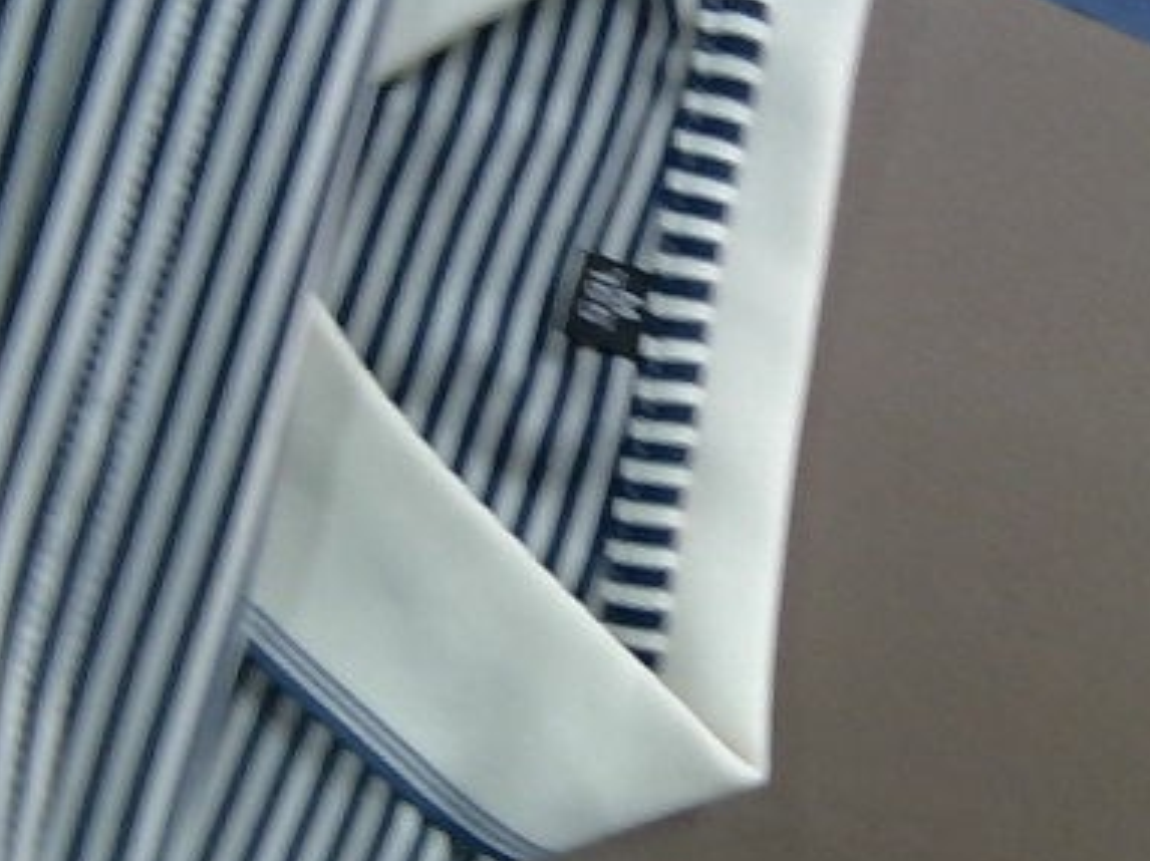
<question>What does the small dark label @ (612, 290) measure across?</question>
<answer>~1.2 centimeters</answer>
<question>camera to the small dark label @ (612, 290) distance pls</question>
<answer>~22.7 centimeters</answer>
